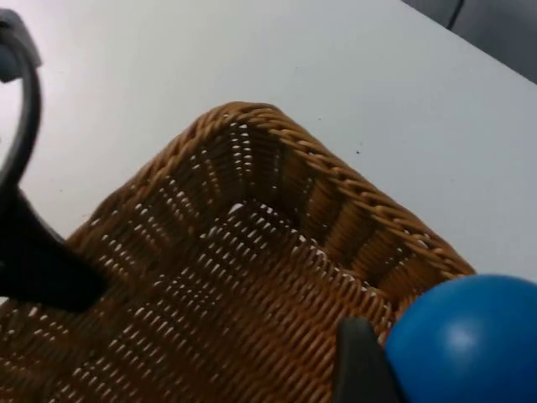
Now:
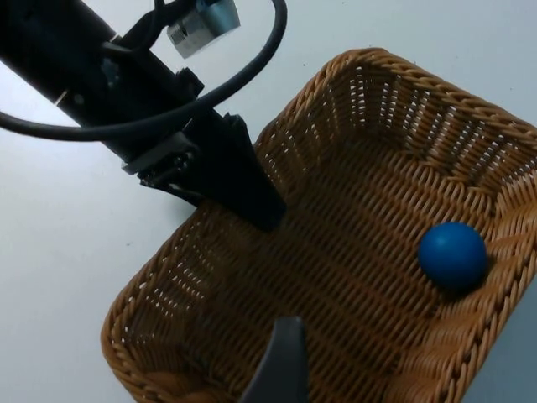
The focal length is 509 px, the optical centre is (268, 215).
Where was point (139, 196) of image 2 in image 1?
hidden
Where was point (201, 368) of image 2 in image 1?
out of view
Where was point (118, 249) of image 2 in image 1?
hidden
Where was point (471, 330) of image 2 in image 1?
out of view
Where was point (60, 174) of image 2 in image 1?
out of view
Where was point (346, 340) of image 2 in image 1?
out of view
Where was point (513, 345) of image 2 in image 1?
out of view
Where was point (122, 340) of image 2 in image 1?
out of view
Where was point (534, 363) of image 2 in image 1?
out of view
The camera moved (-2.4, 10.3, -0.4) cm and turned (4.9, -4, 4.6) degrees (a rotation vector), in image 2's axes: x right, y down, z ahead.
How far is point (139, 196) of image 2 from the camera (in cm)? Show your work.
Match in image 1: hidden, so can't triangulate
Depth by eye: about 42.9 cm
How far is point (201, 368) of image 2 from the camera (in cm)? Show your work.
Match in image 1: out of view, so can't triangulate
Depth by eye: about 35.8 cm
